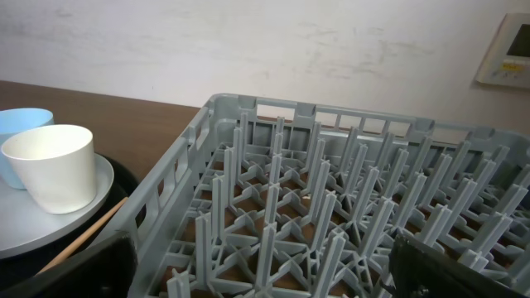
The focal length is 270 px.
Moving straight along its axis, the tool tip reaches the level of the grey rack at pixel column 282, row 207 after 8.4 inches.
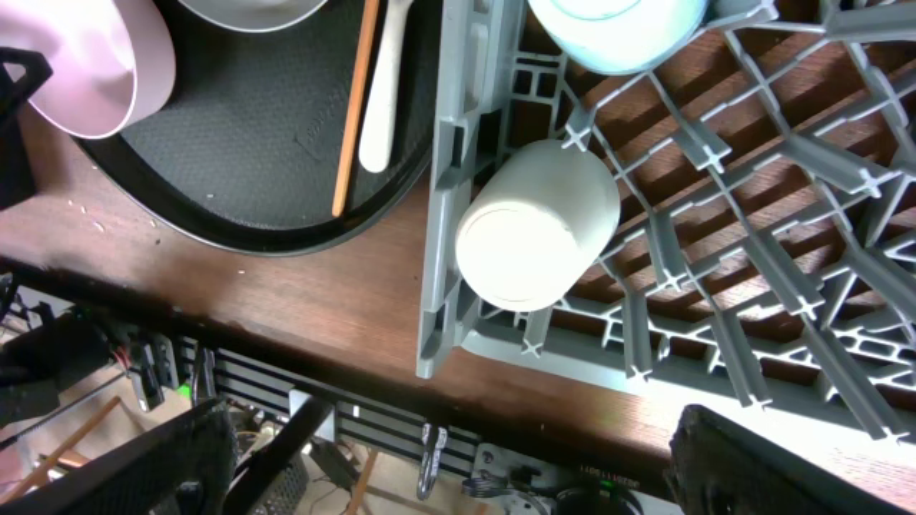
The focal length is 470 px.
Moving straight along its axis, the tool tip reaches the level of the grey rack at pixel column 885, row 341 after 5.5 inches.
